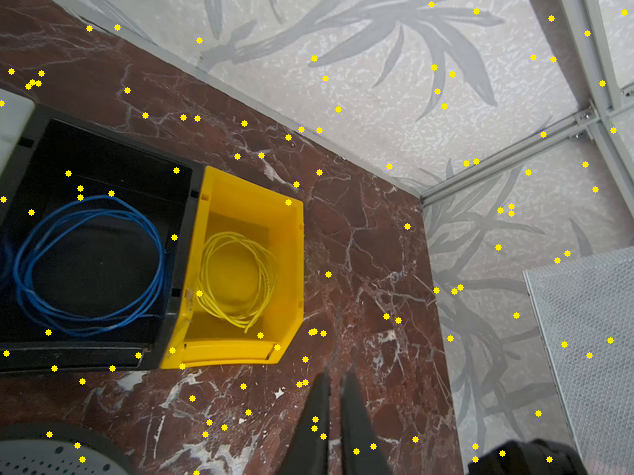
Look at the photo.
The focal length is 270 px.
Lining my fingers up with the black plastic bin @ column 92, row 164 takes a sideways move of 0.225 metres to the left.
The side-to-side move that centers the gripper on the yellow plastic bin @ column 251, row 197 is 0.092 metres to the left.
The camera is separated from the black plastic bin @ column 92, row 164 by 0.250 metres.
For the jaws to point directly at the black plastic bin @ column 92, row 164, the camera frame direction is up.
